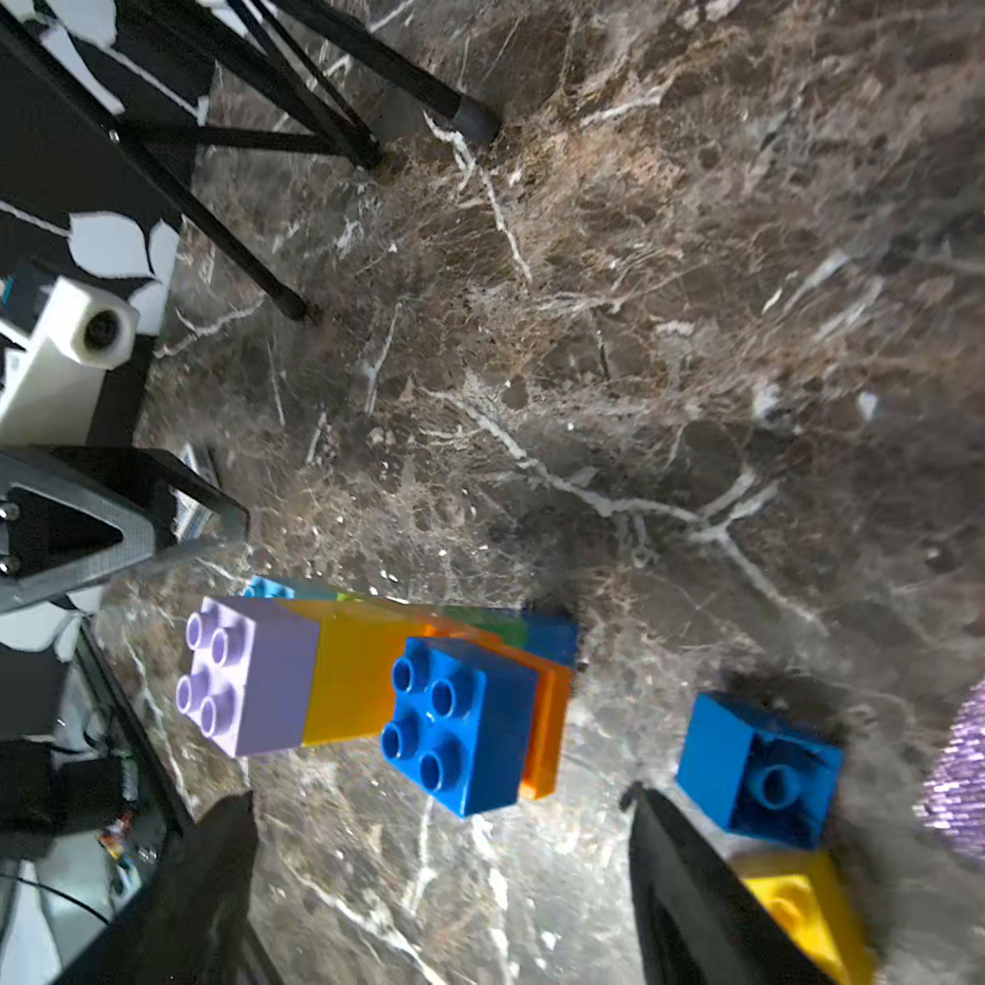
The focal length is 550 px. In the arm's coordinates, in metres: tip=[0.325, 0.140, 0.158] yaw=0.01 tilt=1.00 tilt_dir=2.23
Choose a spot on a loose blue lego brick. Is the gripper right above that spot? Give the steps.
Loose blue lego brick: pixel (759, 776)
Spot straight below the gripper: (696, 750)
Offset right in the image ~ 0.019 m
Offset up in the image ~ -0.005 m
Image right, in the arm's axes = (cos(yaw), sin(yaw)) = (cos(0.01), sin(0.01)) = (1.000, 0.010)
Image up, in the arm's axes = (-sin(yaw), cos(yaw)) = (-0.010, 1.000)
Move = offset right * image right + offset up * image up = 0.019 * (1.000, 0.010) + (-0.005) * (-0.010, 1.000) = (0.019, -0.005) m
Target = tip + move = (0.325, 0.140) + (0.019, -0.005) = (0.344, 0.135) m
Distance to move = sqrt(0.019**2 + (-0.005)**2) = 0.01965 m
Lined up (within 0.02 m)? 0.01965 < 0.02, so yes
